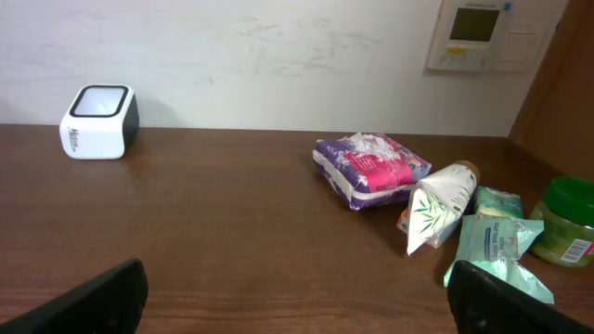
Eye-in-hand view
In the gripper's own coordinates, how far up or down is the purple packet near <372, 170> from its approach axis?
down by 93 mm
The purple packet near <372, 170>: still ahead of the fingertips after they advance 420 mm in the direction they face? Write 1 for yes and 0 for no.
0
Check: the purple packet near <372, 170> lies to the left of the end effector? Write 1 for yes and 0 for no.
0
